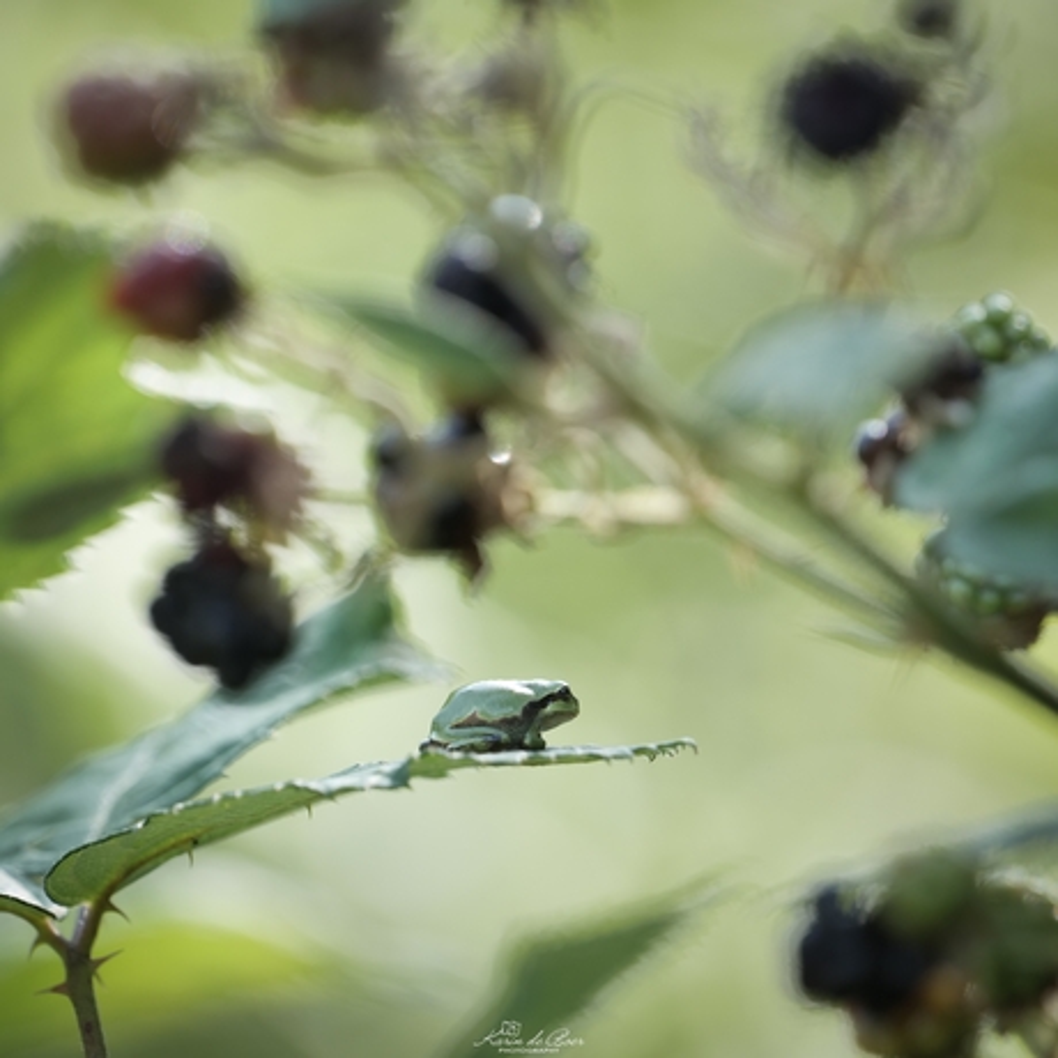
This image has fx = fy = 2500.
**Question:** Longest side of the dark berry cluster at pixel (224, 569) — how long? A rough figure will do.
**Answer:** Around 3 cm.

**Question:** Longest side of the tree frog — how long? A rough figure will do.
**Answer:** Around 2 cm.

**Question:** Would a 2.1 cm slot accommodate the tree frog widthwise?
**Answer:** Yep.

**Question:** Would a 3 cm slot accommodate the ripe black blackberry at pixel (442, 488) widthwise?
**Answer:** Yep.

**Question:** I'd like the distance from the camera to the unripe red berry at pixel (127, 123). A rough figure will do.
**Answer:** Around 33 cm.

